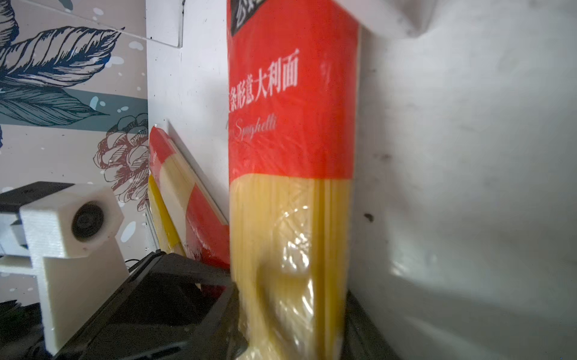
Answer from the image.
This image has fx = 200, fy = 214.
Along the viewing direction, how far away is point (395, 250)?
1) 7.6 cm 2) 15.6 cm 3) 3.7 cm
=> 1
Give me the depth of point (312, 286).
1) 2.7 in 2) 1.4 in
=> 1
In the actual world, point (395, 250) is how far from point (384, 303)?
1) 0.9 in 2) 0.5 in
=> 1
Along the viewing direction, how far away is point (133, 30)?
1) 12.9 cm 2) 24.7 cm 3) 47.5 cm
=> 3
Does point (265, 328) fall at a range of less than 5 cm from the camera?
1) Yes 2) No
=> 2
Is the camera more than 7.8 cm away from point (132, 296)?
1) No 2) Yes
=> 2
